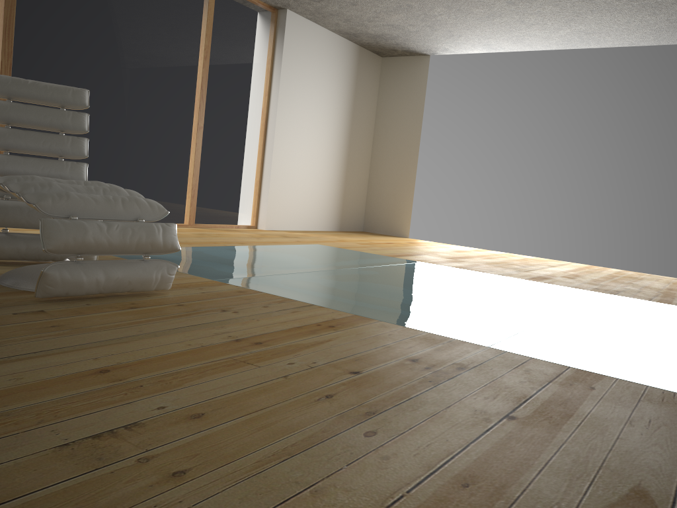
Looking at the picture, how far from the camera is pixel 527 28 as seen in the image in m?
6.22

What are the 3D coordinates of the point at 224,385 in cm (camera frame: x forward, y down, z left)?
(145, 37, 28)

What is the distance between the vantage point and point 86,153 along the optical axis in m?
3.50

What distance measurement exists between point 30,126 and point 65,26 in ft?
5.18

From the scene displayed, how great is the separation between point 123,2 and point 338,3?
217cm

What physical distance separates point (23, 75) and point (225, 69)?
2.10 metres

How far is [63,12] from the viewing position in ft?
14.9

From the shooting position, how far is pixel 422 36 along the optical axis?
274 inches

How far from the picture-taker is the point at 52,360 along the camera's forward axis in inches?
58.9

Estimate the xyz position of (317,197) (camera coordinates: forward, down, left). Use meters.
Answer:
(7.36, -0.49, 0.26)

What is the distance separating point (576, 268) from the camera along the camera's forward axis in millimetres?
5979

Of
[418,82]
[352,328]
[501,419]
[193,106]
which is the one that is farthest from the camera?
[418,82]

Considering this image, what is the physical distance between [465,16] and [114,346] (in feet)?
17.9

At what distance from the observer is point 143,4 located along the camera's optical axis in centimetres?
512

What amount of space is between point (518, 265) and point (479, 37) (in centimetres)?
278

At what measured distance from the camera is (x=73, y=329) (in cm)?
180

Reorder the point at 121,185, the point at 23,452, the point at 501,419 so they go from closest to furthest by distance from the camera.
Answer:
the point at 23,452
the point at 501,419
the point at 121,185

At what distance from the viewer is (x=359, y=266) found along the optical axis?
420 centimetres

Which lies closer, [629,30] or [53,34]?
[53,34]

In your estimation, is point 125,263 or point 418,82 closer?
point 125,263

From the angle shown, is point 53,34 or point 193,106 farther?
point 193,106

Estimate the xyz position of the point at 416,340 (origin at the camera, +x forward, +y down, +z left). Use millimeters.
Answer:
(2136, 381, -283)

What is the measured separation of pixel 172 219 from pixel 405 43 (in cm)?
370
